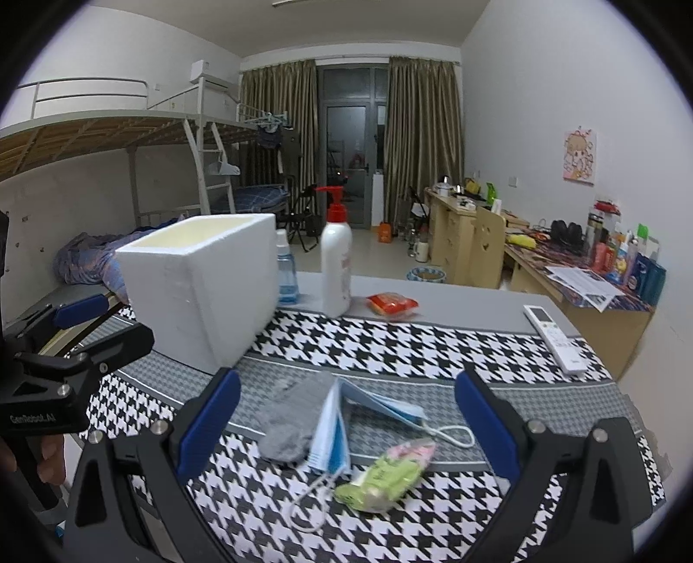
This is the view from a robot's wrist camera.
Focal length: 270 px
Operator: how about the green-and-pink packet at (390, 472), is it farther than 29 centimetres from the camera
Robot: No
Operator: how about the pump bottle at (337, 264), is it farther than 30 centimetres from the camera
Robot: Yes
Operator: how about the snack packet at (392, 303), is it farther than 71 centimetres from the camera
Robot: No
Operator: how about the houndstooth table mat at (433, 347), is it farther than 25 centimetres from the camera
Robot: Yes
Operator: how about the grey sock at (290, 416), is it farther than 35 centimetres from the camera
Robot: No
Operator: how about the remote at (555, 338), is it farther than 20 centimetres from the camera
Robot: Yes
